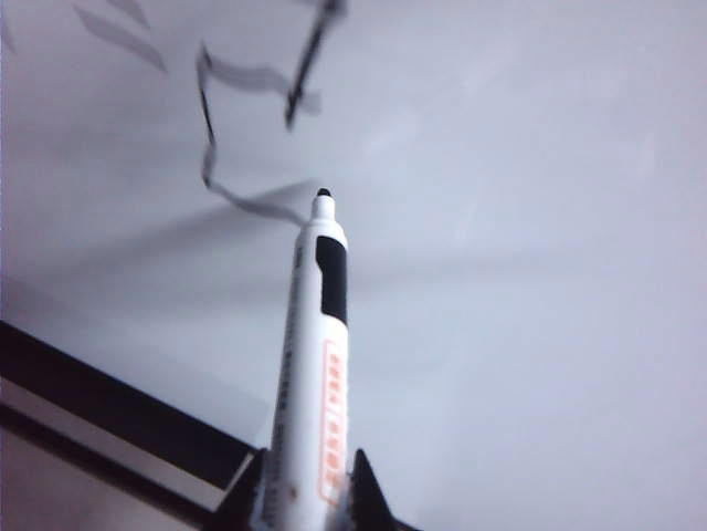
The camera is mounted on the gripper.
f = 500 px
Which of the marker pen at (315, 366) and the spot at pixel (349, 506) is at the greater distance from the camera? The marker pen at (315, 366) is more distant.
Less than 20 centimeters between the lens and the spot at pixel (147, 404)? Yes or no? no
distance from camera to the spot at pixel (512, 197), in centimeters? I'd estimate 23.4 centimeters.
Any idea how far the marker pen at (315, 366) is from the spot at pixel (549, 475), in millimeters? The distance is about 207 millimeters.
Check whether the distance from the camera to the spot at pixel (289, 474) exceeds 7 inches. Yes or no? no
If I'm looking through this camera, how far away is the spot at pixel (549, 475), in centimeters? About 25.9 centimeters from the camera.
